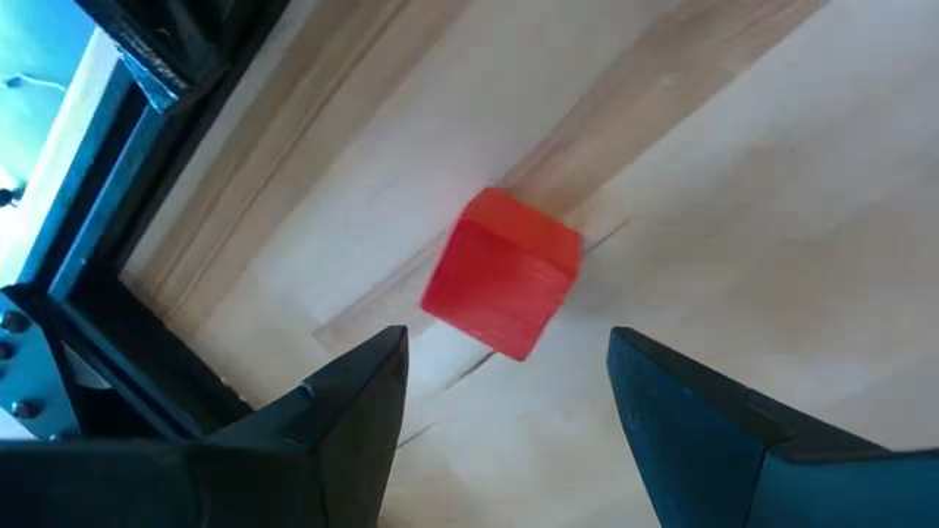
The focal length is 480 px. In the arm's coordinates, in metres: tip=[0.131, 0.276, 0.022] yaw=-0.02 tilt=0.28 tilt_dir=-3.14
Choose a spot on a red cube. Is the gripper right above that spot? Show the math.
Red cube: at (503, 277)
Where the gripper would land: (522, 338)
Error right in the image ≈ -0.004 m
Error up in the image ≈ 0.016 m
Image right, in the arm's axes = (cos(yaw), sin(yaw)) = (cos(-0.02), sin(-0.02)) = (1.000, -0.020)
Image up, in the arm's axes = (-sin(yaw), cos(yaw)) = (0.020, 1.000)
Move = error right * image right + error up * image up = -0.004 * (1.000, -0.020) + 0.016 * (0.020, 1.000) = (-0.004, 0.016) m
Target = tip + move = (0.131, 0.276) + (-0.004, 0.016) = (0.127, 0.292) m
Length of the move = sqrt((-0.004)^2 + 0.016^2) = 0.016 m
Lined up (within 0.02 m)? 0.016 < 0.02, so yes
